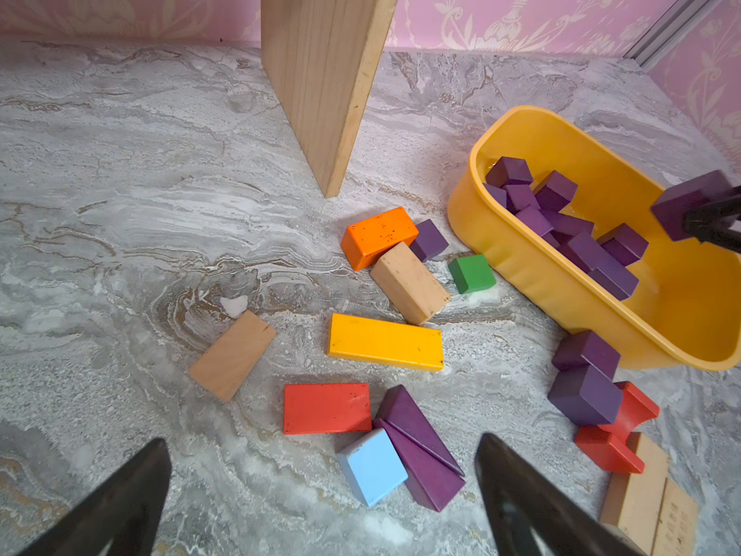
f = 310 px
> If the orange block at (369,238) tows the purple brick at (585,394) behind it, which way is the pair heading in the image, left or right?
Left
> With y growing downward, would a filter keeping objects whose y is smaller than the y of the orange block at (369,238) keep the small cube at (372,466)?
No
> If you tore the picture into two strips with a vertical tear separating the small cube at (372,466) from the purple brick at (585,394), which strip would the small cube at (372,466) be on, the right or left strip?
Left
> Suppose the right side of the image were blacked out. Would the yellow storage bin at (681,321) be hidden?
Yes
